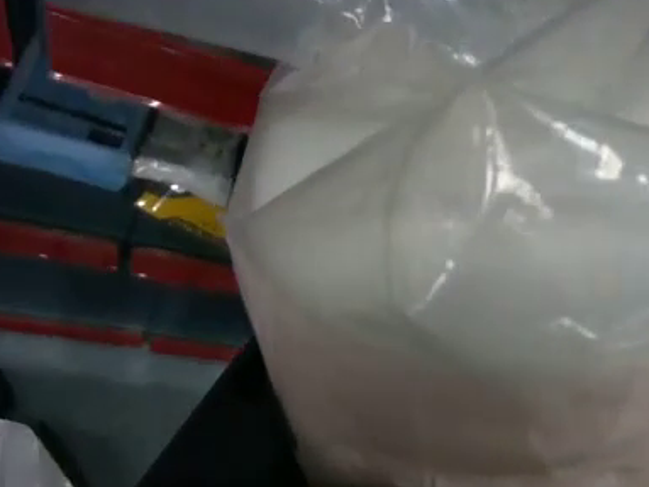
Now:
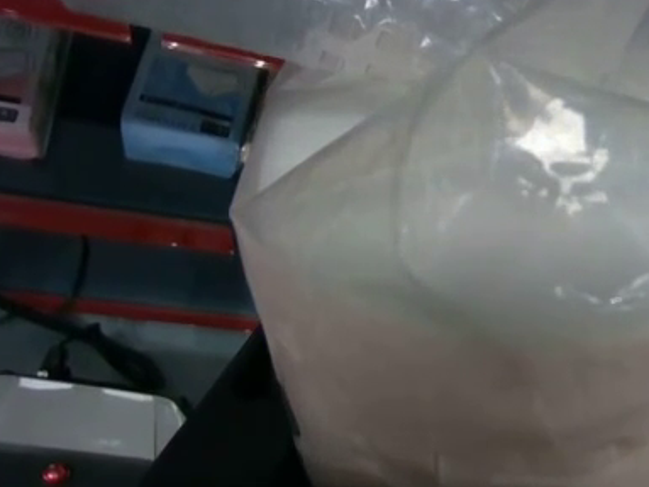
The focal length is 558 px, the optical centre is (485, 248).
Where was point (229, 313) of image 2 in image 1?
[110, 328]
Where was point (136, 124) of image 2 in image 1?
[11, 125]
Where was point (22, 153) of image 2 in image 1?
out of view
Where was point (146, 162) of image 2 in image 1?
[19, 166]
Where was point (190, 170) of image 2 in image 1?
[72, 179]
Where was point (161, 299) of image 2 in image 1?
[25, 309]
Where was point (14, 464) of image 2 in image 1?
out of view
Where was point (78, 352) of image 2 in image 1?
out of view
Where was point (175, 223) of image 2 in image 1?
[49, 234]
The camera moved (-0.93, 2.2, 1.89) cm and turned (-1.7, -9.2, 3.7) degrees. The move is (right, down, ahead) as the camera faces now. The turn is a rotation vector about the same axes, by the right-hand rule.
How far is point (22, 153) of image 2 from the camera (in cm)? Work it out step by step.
In image 1: out of view, so can't triangulate
Estimated depth ≈ 58.5 cm
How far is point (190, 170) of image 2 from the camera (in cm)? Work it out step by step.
In image 1: (72, 179)
Lens distortion: small
With the camera's turn undone = (72, 179) rotated by (1.7, 9.2, -3.7) degrees = (192, 191)
Shift in y = 191 - 170 = 21 px
Pixels from centre = 191 - 248 = -57 px
Depth = (focal length × move down - pixels from centre × move ahead) / shift = (558 × 2.2 - (-57) × 1.89) / 21 = (1227.6 - (-107.73)) / 21 = 1335.33 / 21 = 63.6 cm
